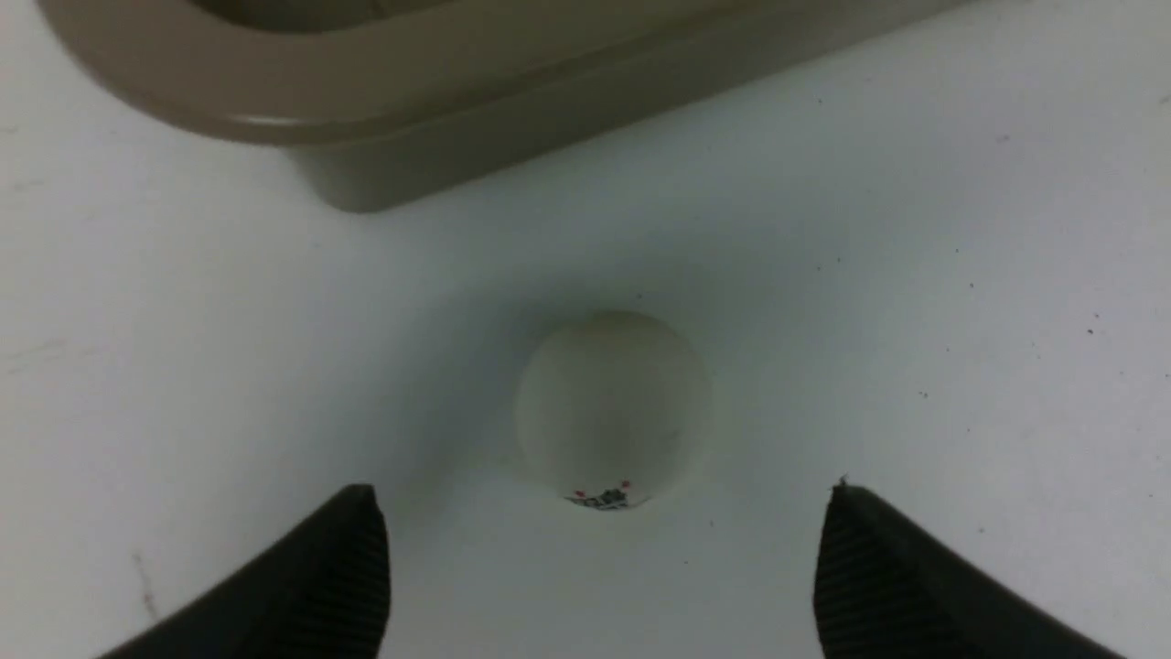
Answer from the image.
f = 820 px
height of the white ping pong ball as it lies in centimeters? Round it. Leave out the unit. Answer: 3
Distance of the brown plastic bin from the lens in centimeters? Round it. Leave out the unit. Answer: 11
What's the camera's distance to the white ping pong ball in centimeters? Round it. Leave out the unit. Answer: 16
